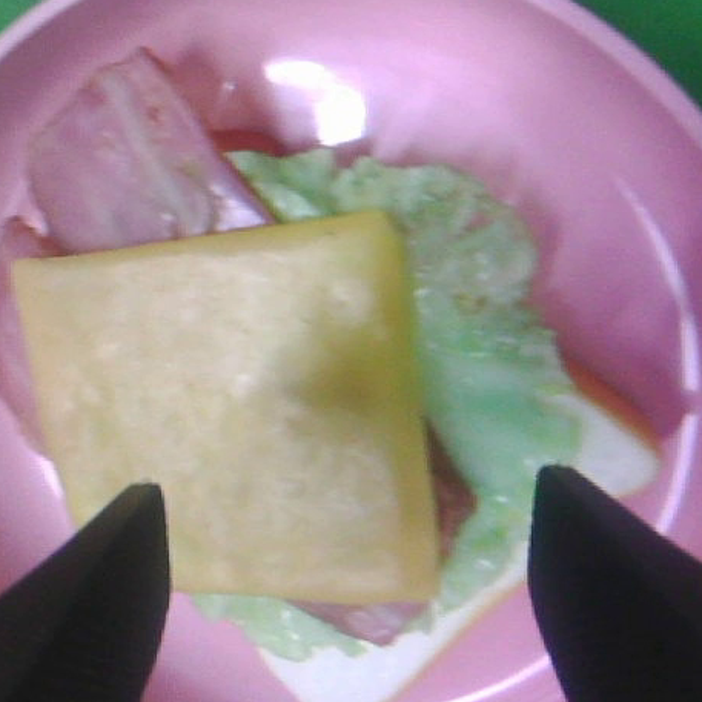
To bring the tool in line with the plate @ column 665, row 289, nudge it right.
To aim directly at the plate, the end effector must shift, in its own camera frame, up.
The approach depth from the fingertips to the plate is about 48 mm.
